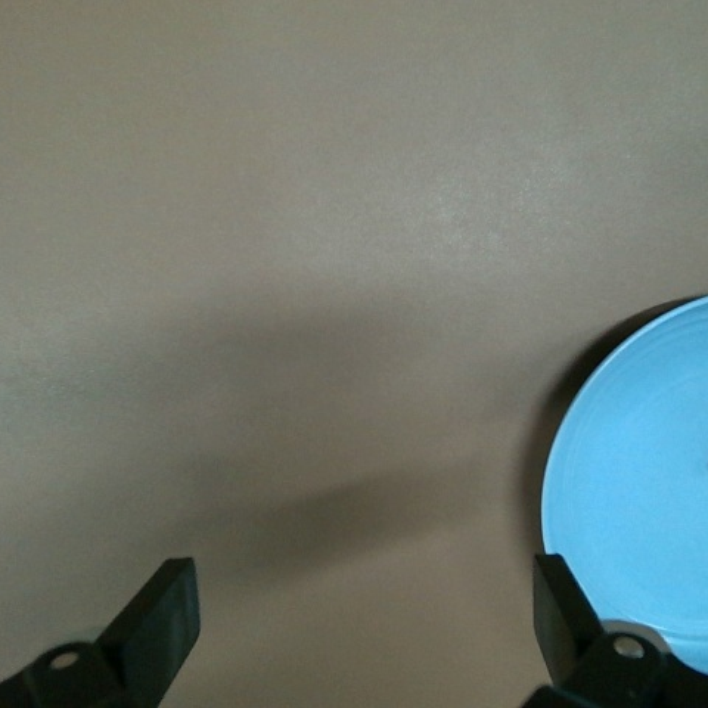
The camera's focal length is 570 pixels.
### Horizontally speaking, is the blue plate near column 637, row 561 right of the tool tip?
yep

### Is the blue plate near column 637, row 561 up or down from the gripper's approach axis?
The gripper should go down.

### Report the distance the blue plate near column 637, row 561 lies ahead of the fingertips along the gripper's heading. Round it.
12cm in the pointing direction.

